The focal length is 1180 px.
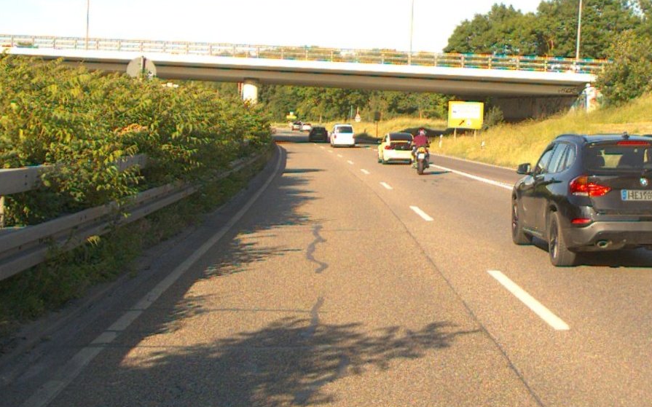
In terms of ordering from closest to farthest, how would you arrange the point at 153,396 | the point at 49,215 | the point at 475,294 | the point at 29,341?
the point at 153,396
the point at 29,341
the point at 49,215
the point at 475,294

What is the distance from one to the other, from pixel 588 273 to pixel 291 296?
3.85 meters

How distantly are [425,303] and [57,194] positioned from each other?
11.0ft

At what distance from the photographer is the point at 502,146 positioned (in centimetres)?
6034

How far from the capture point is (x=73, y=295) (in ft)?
32.3

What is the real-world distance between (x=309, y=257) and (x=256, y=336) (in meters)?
5.78

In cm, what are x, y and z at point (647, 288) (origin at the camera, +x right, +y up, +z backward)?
(326, -83, -1190)

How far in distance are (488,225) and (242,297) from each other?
9.20 meters

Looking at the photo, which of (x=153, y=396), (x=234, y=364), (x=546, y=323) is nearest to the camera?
(x=153, y=396)

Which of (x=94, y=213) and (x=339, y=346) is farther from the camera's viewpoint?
(x=94, y=213)

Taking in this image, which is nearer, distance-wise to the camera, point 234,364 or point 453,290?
point 234,364

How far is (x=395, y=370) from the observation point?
775 centimetres

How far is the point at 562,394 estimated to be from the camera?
706cm

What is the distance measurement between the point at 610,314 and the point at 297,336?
2.92m

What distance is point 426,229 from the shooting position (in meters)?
18.9

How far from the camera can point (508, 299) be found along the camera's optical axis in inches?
435

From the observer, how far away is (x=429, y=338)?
8901mm

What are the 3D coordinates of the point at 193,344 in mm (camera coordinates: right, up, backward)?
(-969, -979, -8732)

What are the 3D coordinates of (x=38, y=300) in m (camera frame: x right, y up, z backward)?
(-2.24, -0.72, -9.34)

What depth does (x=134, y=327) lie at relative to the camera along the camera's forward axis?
949 centimetres

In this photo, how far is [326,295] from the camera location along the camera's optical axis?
11273 millimetres

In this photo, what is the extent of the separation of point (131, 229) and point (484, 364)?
544cm

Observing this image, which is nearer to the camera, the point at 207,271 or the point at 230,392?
the point at 230,392
